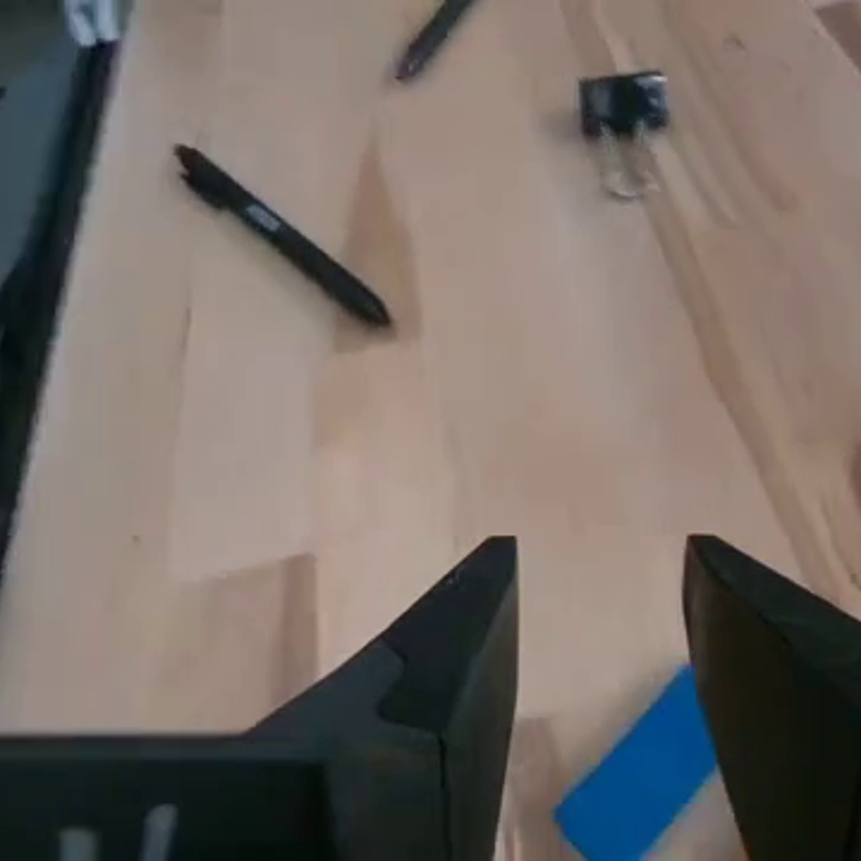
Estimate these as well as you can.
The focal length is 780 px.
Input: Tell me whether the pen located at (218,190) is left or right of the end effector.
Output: left
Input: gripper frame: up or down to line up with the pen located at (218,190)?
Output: up
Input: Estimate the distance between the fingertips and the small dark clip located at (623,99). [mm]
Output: 231
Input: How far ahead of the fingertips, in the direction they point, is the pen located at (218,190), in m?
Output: 0.215
